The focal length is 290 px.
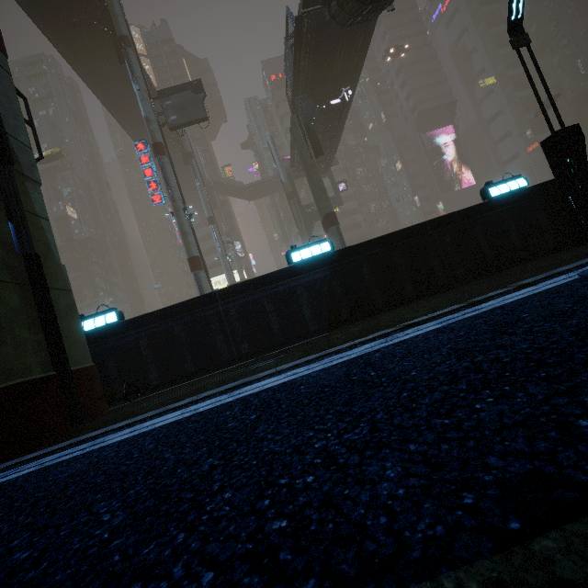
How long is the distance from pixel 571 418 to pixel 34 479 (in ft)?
13.7

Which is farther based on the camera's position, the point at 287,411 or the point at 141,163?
the point at 141,163

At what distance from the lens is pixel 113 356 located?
7359 millimetres

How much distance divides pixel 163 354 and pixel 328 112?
24.8 m

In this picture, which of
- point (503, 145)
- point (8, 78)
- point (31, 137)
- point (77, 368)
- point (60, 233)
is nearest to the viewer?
point (77, 368)

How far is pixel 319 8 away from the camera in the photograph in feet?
58.7

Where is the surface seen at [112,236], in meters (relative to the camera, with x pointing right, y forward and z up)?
(-41.08, 66.56, 13.00)

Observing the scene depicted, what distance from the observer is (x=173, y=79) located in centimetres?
6525

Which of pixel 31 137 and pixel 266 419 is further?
pixel 31 137

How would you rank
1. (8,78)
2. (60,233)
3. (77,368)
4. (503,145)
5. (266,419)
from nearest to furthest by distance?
1. (266,419)
2. (77,368)
3. (8,78)
4. (60,233)
5. (503,145)

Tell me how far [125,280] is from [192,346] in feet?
235

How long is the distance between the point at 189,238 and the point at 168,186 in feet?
13.0

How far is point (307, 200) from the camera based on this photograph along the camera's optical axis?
6397 centimetres

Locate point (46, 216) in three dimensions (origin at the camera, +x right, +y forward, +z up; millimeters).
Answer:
(-5780, 6863, 1812)

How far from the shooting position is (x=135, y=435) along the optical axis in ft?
10.6

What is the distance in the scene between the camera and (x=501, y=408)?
1.29 meters

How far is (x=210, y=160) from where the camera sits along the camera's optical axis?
63.1 metres

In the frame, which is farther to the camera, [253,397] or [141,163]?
[141,163]

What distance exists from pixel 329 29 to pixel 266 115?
53.1 metres

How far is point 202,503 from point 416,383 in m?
1.40

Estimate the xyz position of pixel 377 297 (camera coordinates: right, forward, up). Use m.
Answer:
(2.18, 7.70, -0.08)

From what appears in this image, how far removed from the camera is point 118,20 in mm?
22453

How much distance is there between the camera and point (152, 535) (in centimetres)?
123
